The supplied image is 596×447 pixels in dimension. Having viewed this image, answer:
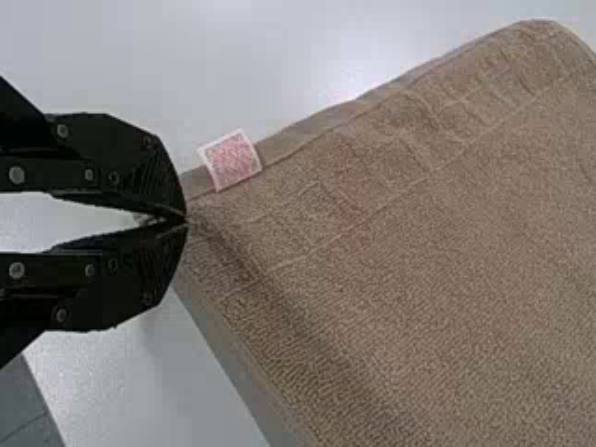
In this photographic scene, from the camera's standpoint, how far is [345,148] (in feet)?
0.783

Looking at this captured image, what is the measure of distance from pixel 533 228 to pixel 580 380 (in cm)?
8.6

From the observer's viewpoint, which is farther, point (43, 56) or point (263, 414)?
point (43, 56)

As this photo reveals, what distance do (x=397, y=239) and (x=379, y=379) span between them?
76 mm

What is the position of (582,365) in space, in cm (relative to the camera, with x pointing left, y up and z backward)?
(-14.5, -7.3, -19.7)

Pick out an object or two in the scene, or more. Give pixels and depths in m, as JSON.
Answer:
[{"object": "small label", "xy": [231, 161], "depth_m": 0.229}]

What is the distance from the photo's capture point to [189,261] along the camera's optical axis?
0.202 meters

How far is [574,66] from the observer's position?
0.300m

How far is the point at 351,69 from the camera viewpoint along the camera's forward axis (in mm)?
274

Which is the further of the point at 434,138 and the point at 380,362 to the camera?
the point at 434,138

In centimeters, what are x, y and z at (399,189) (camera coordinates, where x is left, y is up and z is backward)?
(-6.0, 2.0, -23.4)

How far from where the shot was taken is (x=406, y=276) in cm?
21.2

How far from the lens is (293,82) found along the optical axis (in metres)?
0.262

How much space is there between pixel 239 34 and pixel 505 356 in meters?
0.258

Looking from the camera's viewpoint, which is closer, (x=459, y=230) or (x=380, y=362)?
(x=380, y=362)

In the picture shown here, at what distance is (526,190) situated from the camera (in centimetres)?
24.5

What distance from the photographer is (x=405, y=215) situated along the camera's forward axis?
228 mm

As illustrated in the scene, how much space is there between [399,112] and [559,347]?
0.536ft
